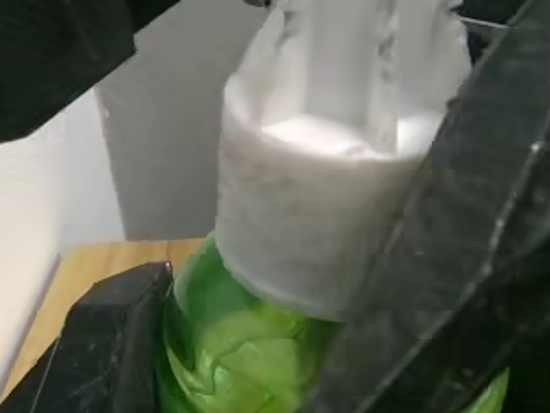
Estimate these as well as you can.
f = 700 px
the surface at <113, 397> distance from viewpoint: 63 millimetres.
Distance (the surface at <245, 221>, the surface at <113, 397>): 20 millimetres.
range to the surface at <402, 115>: 62 millimetres.
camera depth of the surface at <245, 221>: 63 millimetres.
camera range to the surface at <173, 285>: 84 millimetres.
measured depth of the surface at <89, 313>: 74 millimetres.
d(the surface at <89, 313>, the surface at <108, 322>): 3 millimetres.
